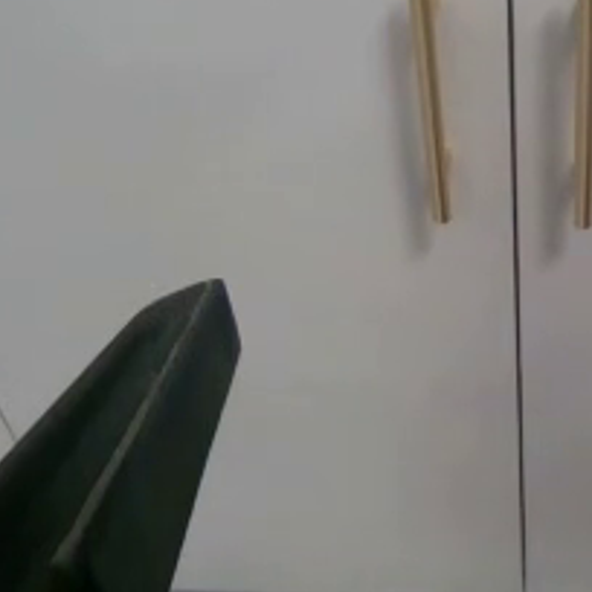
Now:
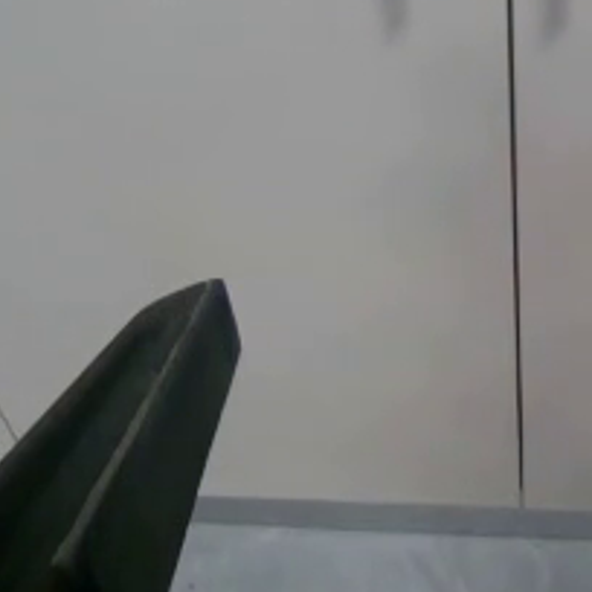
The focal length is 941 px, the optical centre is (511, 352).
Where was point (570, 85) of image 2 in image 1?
[566, 292]
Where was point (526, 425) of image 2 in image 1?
[529, 541]
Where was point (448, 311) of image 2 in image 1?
[461, 455]
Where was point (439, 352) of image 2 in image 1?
[453, 485]
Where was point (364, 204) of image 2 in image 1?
[390, 376]
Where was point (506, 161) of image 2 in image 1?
[512, 345]
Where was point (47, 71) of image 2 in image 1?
[124, 276]
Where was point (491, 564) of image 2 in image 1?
out of view
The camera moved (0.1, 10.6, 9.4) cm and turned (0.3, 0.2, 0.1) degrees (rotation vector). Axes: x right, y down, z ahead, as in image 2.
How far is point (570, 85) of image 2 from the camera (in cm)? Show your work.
Same point in image 1: (566, 292)
Lens distortion: small
Without the rotation = (566, 292) rotated by (-0.3, -0.2, -0.1) degrees = (563, 297)
Disparity in y = 297 − 85 = 212 px
Pixels from centre = 297 − 352 = -55 px
Depth = (focal length × move down − pixels from centre × move ahead) / disparity = (941 × 10.6 − (-55) × 9.4) / 212 = (9974.6 − (-517)) / 212 = 10491.6 / 212 = 49.5 cm
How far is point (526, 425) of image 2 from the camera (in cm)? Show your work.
Same point in image 1: (529, 541)
Lens distortion: small
Without the rotation = (529, 541) rotated by (-0.3, -0.2, -0.1) degrees = (526, 546)
Disparity in y = 546 − 425 = 121 px
Pixels from centre = 546 − 352 = 194 px
Depth = (focal length × move down − pixels from centre × move ahead) / disparity = (941 × 10.6 − 194 × 9.4) / 121 = (9974.6 − 1823.6) / 121 = 8151 / 121 = 67.4 cm
